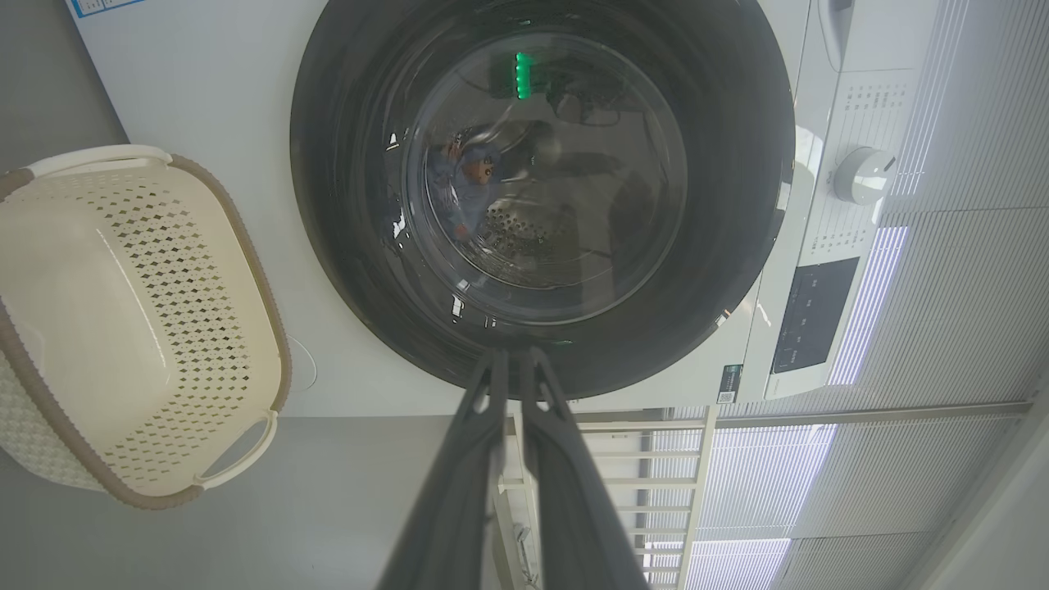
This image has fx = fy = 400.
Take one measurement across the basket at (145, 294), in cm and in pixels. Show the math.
True size ≈ 29.7 cm
Endpoints: (145, 146), (145, 507)
Apparent size = 507 - 146 = 361 px
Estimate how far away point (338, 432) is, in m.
0.83
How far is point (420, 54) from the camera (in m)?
0.35
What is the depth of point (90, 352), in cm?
39.4
